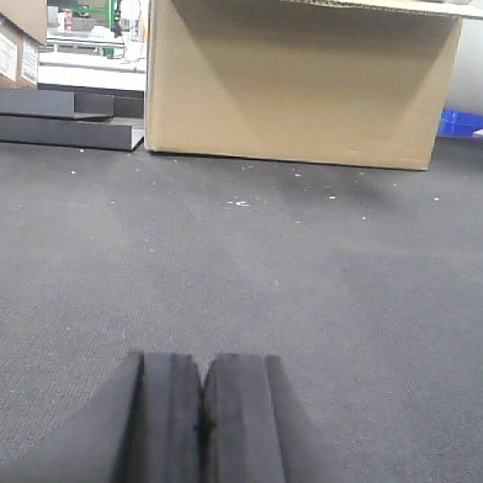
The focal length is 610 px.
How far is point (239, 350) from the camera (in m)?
0.411
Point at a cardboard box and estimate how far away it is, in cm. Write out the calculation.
Location: (316, 79)
Edge pixels: (149, 66), (448, 86)
Size in the image = √((448 - 149)² + (86 - 66)²) = 300 px
Actual size ≈ 44.7 cm
Distance from the camera = focal length × actual size / size in the image = 610 × 44.7 / 300 = 90.9 cm
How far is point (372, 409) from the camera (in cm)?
35.9
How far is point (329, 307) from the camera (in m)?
0.484
